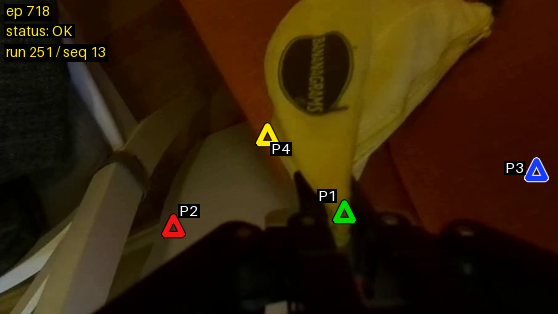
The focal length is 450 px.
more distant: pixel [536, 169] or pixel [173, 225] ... pixel [173, 225]
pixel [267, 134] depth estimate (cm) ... 30.0
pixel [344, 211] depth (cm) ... 15.2
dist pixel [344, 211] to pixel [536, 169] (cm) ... 12.6
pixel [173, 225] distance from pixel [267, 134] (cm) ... 43.8
